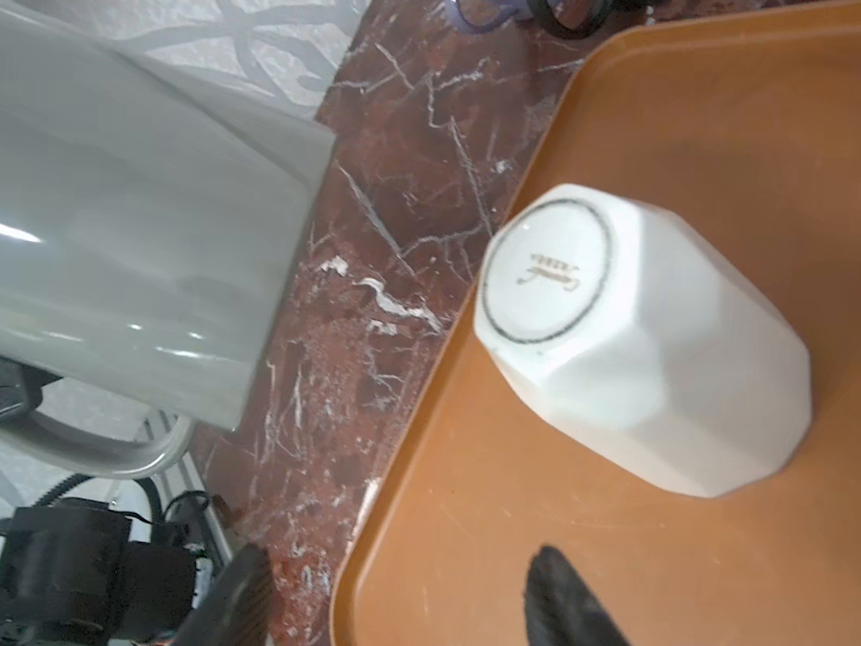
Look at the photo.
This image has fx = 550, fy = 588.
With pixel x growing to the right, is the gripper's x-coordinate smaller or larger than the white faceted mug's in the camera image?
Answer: smaller
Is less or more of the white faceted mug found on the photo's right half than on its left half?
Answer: more
